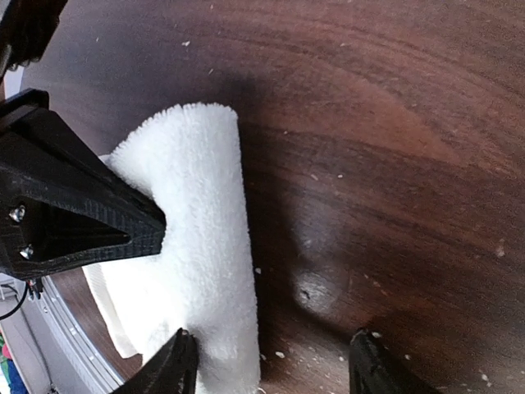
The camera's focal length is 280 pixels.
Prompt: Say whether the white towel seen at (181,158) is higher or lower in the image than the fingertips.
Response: The white towel seen at (181,158) is higher in the image.

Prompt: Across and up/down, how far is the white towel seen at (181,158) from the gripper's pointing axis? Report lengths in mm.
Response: The sideways and vertical offset from the gripper's axis to the white towel seen at (181,158) is 30mm left and 63mm up.

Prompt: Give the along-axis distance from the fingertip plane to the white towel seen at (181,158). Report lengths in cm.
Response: Along where the gripper points, the separation between its tips and the white towel seen at (181,158) is 2.4cm.

